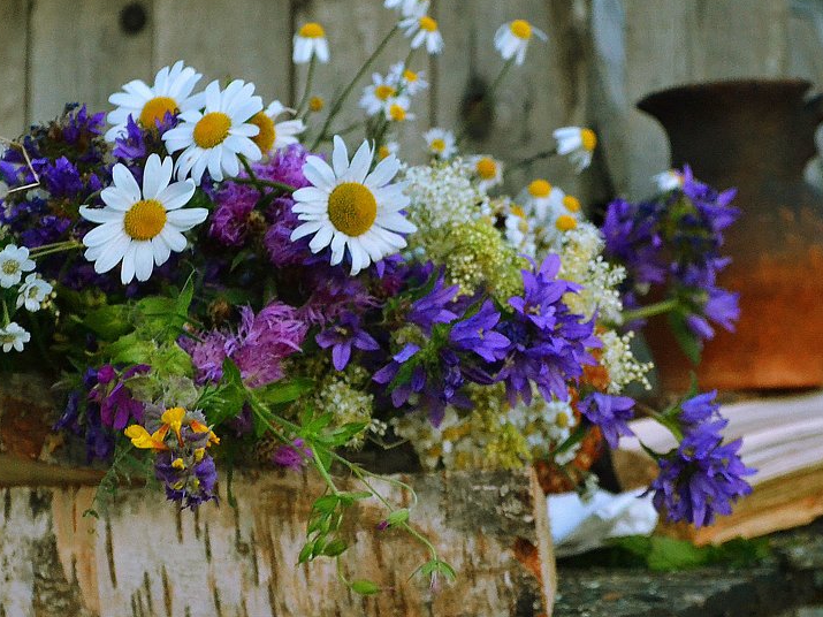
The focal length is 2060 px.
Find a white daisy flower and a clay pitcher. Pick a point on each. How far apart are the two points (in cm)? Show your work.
White daisy flower: at (352, 206), depth ~ 79.3 cm
Clay pitcher: at (778, 228), depth ~ 114.6 cm
Offset in the image plane ~ 23.2 cm
Depth offset = 114.6 - 79.3 = 35.3 cm
Total distance = sqrt(offset in the image plane**2 + depth offset**2) = sqrt(23.2**2 + 35.3**2) = 42.2 cm
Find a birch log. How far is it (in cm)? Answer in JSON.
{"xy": [193, 563], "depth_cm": 82.1}
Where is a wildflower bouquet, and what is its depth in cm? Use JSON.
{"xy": [244, 280], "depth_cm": 84.5}
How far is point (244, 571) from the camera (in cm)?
81.8
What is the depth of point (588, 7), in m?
1.177
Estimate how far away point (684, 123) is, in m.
1.172
